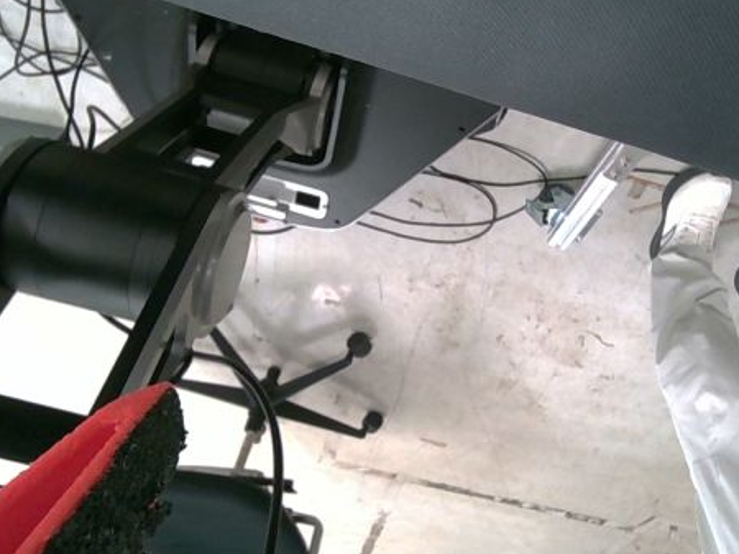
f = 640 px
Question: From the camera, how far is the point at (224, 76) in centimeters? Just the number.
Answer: 81.0

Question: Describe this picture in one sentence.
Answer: A robot's wrist camera looks past a black robot arm and a dark panel at a concrete floor with cables, a wheeled chair base and a person's leg.

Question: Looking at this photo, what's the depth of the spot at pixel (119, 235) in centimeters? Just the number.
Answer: 47.4

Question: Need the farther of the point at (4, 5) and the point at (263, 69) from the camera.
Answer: point at (4, 5)

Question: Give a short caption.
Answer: Robot arm above a cluttered workshop floor

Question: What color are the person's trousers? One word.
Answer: White

